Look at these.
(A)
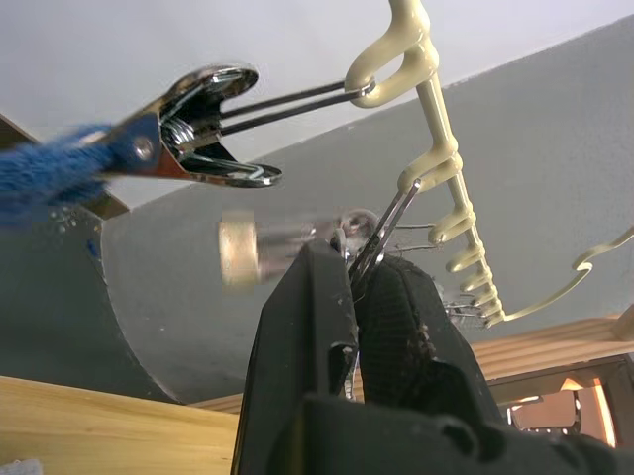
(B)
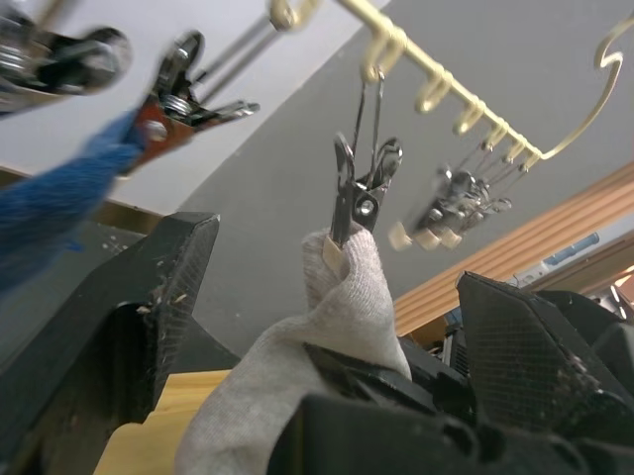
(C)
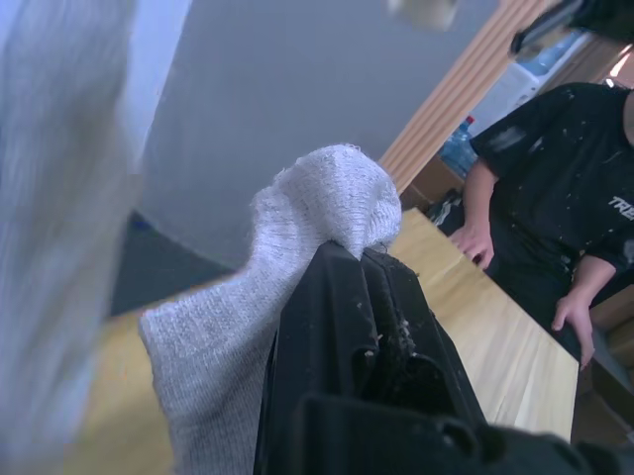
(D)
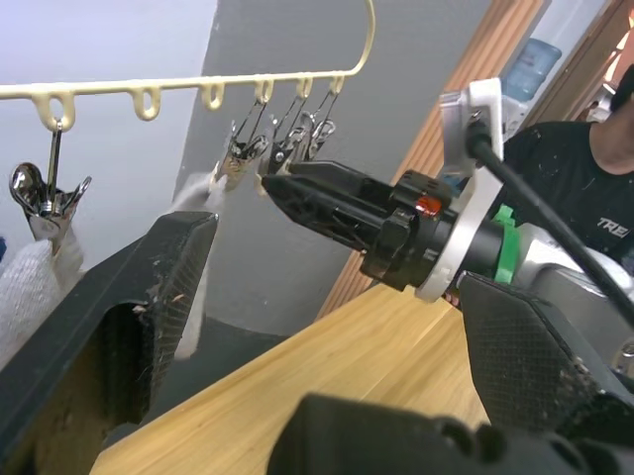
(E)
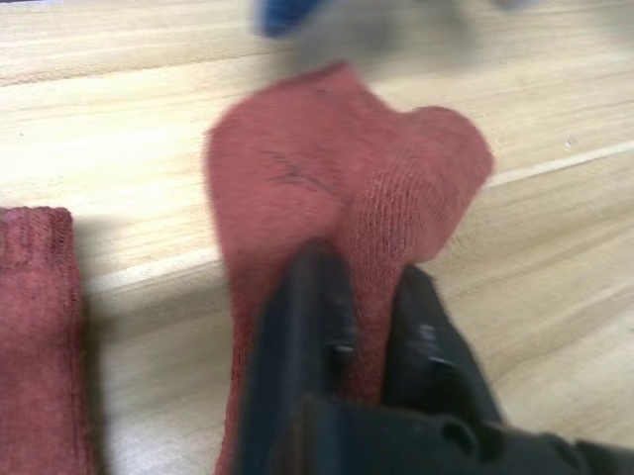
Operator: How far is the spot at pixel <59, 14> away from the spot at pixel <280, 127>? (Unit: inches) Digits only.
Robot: 4.9
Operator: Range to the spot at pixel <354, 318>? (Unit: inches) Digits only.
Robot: 2.6
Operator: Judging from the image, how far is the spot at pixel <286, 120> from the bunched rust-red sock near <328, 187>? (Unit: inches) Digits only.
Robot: 1.3
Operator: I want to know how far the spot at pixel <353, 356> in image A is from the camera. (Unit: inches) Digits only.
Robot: 2.5
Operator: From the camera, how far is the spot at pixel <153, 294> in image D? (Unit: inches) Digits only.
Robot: 2.5
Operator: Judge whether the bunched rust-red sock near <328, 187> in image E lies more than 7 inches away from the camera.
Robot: no
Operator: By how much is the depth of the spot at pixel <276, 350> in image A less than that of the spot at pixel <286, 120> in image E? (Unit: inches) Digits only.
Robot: 2.1
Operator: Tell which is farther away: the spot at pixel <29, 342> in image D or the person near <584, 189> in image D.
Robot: person near <584, 189> in image D
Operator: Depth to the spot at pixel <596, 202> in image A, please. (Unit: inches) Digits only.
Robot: 25.8
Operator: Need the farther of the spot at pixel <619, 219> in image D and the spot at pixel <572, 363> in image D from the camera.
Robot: spot at pixel <619, 219> in image D
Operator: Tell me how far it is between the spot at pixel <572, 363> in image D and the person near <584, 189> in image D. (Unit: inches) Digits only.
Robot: 40.2
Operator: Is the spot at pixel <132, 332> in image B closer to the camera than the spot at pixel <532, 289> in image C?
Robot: yes
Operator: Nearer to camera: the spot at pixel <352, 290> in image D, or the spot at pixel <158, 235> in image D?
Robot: spot at pixel <158, 235> in image D
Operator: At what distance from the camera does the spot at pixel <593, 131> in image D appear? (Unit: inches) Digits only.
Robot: 34.6
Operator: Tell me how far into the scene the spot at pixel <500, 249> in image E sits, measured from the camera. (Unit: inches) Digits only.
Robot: 6.3
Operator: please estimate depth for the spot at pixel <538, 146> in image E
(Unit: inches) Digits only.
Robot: 7.4
